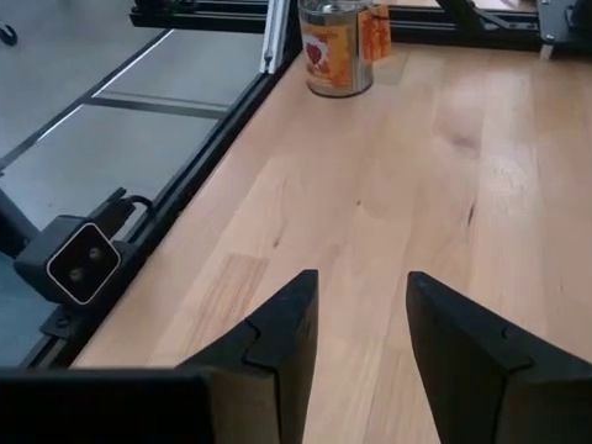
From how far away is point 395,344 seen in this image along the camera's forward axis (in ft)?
0.79

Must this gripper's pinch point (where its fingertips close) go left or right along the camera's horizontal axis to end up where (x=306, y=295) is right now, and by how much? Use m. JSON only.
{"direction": "left", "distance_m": 0.018}

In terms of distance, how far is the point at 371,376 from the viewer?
22.9cm

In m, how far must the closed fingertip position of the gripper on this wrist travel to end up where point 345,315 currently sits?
0.16

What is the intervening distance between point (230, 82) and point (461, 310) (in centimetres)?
220.1

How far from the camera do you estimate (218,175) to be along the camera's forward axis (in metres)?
0.37

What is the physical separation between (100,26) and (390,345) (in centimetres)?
332.7

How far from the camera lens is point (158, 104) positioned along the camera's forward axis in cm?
204.8

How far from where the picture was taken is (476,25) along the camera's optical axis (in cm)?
45.9

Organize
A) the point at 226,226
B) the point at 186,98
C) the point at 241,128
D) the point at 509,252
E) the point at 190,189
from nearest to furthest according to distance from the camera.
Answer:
the point at 509,252
the point at 226,226
the point at 190,189
the point at 241,128
the point at 186,98

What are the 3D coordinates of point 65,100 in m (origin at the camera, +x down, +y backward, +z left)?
(-0.642, -2.208, 1.208)

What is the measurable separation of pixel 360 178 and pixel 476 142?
4.56 inches

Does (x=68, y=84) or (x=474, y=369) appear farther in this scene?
(x=68, y=84)

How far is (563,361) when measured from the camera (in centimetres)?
5.7

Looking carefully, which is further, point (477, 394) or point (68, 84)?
point (68, 84)

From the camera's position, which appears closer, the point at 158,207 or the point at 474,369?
the point at 474,369

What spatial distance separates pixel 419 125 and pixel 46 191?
1.72 metres

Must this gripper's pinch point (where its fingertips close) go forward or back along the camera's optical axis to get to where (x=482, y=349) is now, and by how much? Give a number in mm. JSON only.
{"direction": "back", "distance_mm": 46}

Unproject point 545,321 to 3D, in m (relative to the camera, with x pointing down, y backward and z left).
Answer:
(0.061, -0.234, -0.154)

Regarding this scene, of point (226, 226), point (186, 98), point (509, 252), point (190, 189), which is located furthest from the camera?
point (186, 98)

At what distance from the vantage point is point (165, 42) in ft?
8.44

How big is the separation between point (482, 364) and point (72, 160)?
2039 millimetres

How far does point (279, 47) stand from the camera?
489 millimetres

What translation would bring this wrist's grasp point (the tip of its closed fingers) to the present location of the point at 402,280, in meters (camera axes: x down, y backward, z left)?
(0.022, -0.161, -0.053)

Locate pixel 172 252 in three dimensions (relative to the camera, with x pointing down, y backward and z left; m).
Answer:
(0.023, -0.317, 0.094)

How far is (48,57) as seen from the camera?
2614 mm

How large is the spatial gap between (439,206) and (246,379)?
290 millimetres
